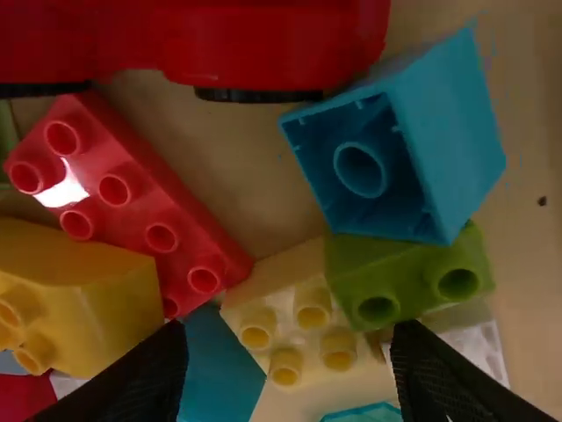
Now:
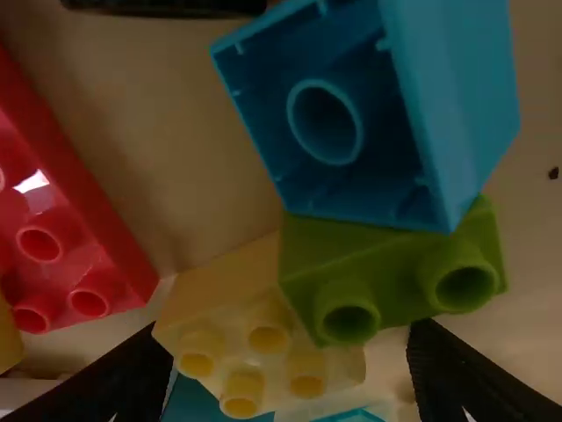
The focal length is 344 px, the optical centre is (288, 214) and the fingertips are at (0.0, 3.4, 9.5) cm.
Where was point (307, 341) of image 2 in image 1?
[344, 322]
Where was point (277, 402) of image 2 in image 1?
[314, 374]
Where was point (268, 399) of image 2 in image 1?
[306, 372]
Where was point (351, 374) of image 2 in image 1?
[375, 354]
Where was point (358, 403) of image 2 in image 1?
[380, 398]
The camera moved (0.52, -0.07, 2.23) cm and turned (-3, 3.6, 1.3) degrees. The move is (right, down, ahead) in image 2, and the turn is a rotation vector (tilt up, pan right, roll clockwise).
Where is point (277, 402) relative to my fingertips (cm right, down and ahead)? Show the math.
Match in image 1: (314, 374)
Lens distortion: small
Corrected for the turn = (314, 374) rotated by (3, -3.6, -1.3) degrees = (295, 352)
Parallax in y = 352 - 402 = -50 px
Pixels from centre = 352 - 214 = 138 px
Depth = (focal length * move down - pixels from centre * move ahead) / parallax = (344 * (-0.07) - 138 * 2.23) / (-50) = (-24.08 - 307.74) / (-50) = -331.82 / (-50) = 6.6 cm
Right of the camera = (x - centre x) * depth / focal length = (277 - 288) * 6.6 / 344 = -0.2 cm
Down from the camera = (y - centre y) * depth / focal length = (402 - 214) * 6.6 / 344 = 3.6 cm
From the fingertips = (right, down, depth) - fingertips = (-0.2, 3.6, 6.6) - (0.0, 3.4, 9.5) = (-0.2, 0.2, -2.9) cm
Between the fingers? maybe
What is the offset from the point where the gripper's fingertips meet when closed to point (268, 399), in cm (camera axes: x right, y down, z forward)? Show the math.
Match in image 1: (306, 372)
Lens distortion: small
Corrected for the turn = (306, 372) rotated by (3, -3.6, -1.3) degrees = (288, 350)
Parallax in y = 350 - 399 = -49 px
Pixels from centre = 350 - 214 = 136 px
Depth = (focal length * move down - pixels from centre * move ahead) / parallax = (344 * (-0.07) - 136 * 2.23) / (-49) = (-24.08 - 303.28) / (-49) = -327.36 / (-49) = 6.7 cm
Right of the camera = (x - centre x) * depth / focal length = (268 - 288) * 6.7 / 344 = -0.4 cm
Down from the camera = (y - centre y) * depth / focal length = (399 - 214) * 6.7 / 344 = 3.6 cm
From the fingertips = (right, down, depth) - fingertips = (-0.4, 3.6, 6.7) - (0.0, 3.4, 9.5) = (-0.4, 0.2, -2.8) cm
Between the fingers? maybe
